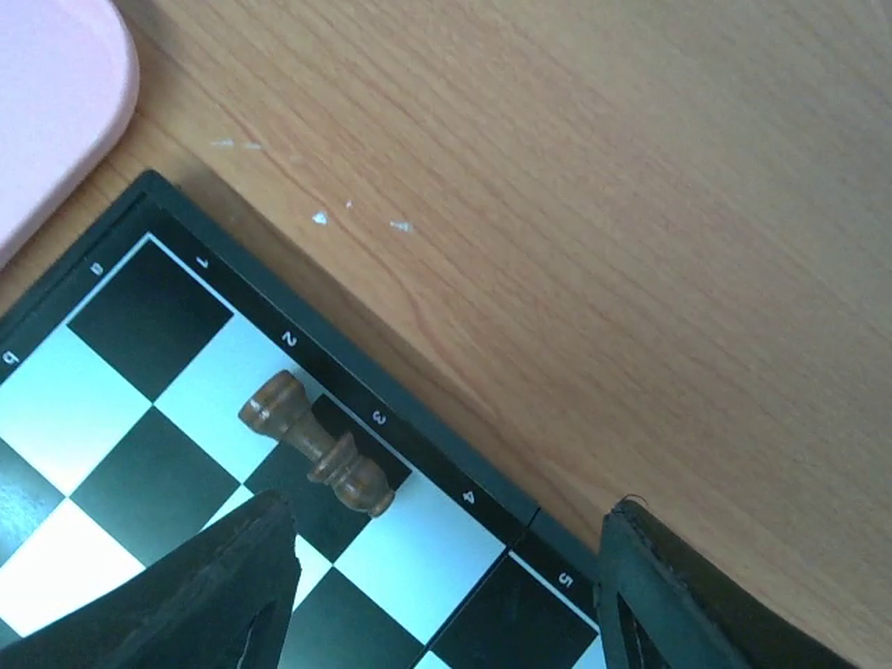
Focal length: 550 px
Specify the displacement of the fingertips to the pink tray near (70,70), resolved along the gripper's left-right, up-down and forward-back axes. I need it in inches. 4.6 inches left, 2.9 inches up and 4.2 inches forward
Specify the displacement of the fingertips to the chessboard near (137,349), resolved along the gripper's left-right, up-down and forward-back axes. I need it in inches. 3.3 inches left, 0.2 inches up and 2.2 inches forward
